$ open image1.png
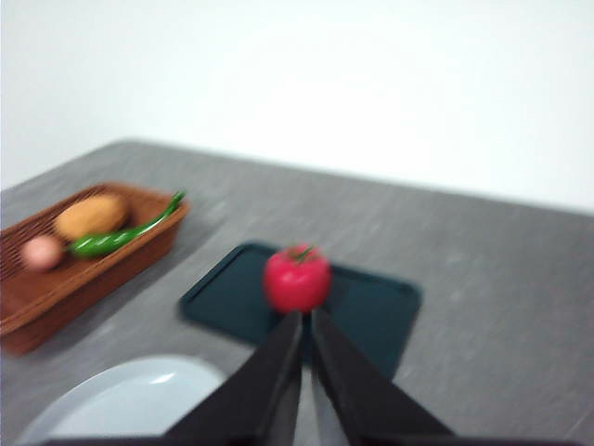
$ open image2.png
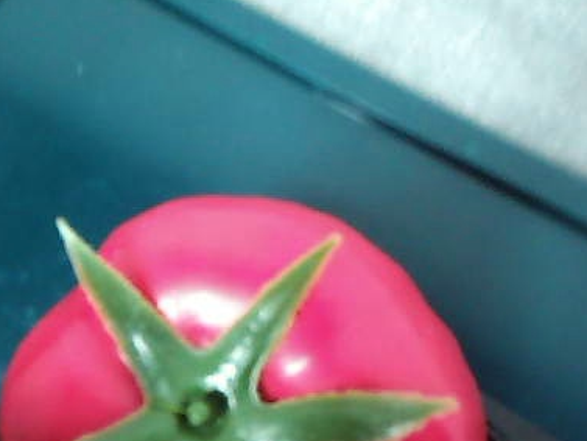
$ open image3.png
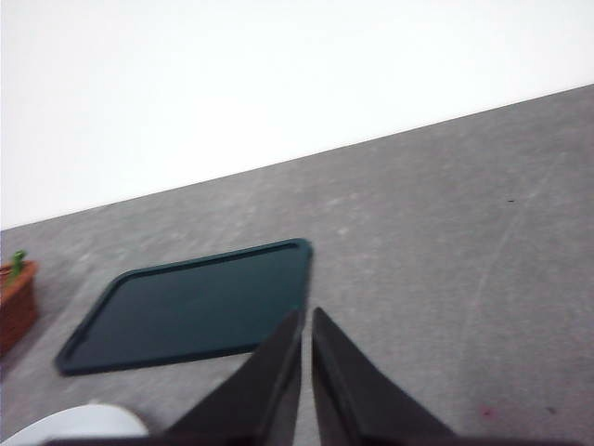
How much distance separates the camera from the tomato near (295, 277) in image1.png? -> That's 45.2 centimeters.
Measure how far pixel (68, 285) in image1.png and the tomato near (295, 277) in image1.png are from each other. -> Roughly 24.9 centimeters.
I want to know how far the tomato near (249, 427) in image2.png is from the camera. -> Around 8.1 centimeters.
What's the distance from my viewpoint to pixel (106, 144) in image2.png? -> It's 17.1 centimeters away.
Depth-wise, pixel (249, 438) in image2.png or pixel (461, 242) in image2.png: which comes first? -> Pretty sure it's pixel (249, 438) in image2.png.
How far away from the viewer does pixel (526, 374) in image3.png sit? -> 28.4 centimeters, roughly.
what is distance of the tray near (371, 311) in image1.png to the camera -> Somewhere near 48.9 centimeters.
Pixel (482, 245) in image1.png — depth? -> Approximately 59.9 centimeters.
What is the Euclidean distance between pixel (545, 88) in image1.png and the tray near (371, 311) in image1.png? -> It's about 42.4 centimeters.
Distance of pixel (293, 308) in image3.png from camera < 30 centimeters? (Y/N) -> N
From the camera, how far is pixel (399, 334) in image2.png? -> About 9.1 centimeters from the camera.
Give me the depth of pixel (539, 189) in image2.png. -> Close to 16.4 centimeters.
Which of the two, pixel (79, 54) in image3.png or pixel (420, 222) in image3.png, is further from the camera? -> Pixel (79, 54) in image3.png is further.
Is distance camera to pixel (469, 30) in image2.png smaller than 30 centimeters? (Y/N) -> Y
